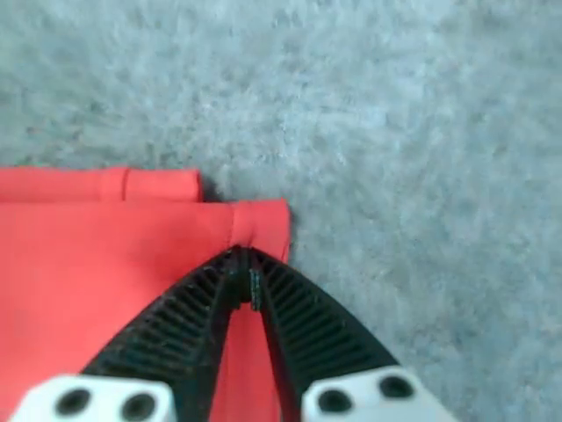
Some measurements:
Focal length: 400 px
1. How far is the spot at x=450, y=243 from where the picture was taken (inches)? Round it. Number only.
5
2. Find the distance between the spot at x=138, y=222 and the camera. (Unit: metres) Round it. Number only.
0.12
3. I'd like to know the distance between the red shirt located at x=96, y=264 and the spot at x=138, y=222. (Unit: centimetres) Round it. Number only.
2
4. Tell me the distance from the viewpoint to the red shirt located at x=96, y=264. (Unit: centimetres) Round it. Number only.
12
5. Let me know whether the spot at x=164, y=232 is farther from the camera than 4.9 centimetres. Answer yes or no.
Yes.
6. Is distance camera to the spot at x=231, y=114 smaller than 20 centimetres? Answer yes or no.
Yes.
